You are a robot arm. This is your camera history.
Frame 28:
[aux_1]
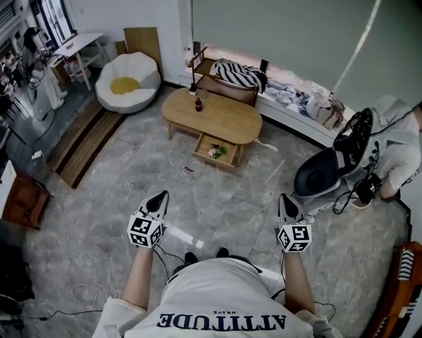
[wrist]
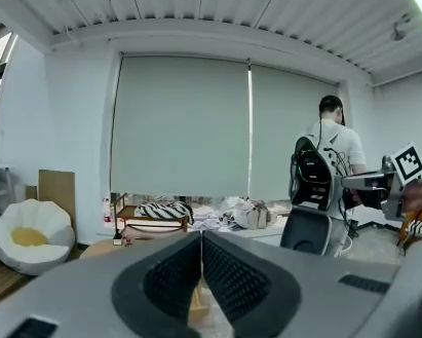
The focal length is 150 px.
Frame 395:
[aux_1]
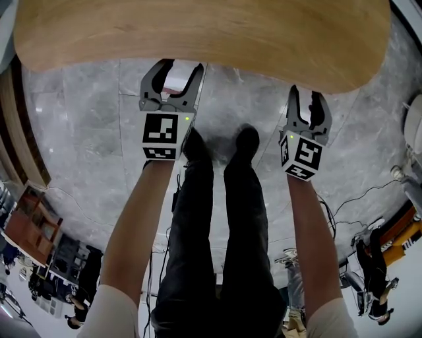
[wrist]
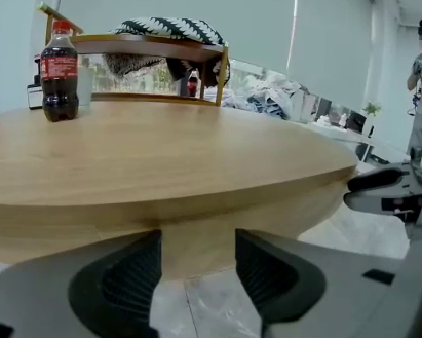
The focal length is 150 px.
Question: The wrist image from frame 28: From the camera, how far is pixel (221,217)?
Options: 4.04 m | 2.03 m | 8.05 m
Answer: 2.03 m

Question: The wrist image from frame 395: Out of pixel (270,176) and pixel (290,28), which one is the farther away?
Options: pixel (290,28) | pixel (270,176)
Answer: pixel (290,28)

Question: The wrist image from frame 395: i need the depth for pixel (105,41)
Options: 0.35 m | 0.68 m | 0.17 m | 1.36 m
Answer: 0.35 m

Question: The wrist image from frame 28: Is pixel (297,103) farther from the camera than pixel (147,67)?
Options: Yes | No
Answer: Yes

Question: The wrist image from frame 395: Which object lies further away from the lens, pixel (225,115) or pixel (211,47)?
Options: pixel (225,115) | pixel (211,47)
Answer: pixel (211,47)

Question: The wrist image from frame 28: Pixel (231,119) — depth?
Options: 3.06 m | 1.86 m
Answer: 1.86 m

